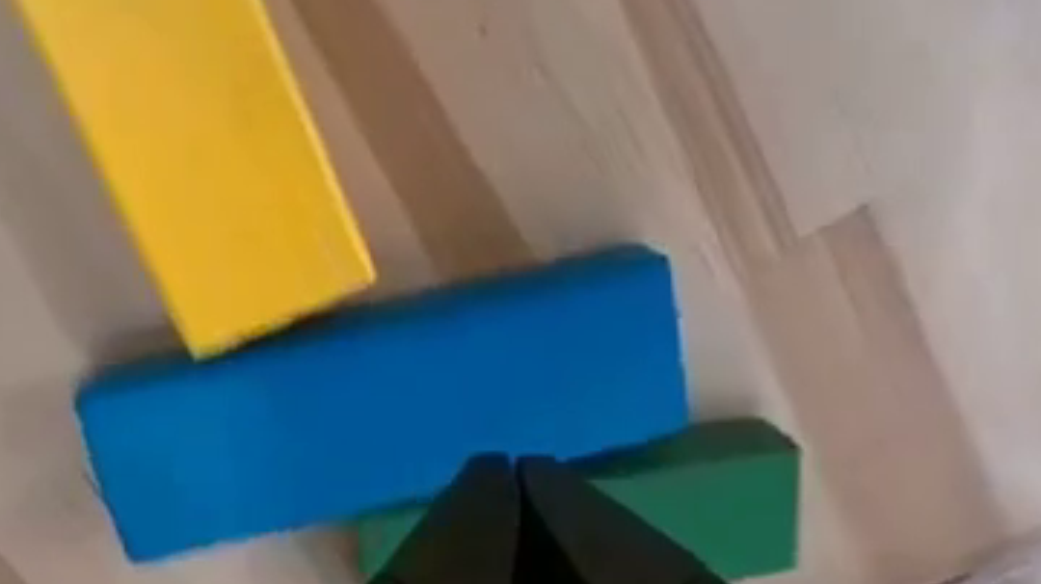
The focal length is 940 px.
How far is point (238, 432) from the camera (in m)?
0.144
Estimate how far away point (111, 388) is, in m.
0.141
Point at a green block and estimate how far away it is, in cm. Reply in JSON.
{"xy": [709, 484], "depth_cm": 16.3}
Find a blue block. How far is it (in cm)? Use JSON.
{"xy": [284, 435], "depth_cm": 14.5}
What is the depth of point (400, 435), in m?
0.148
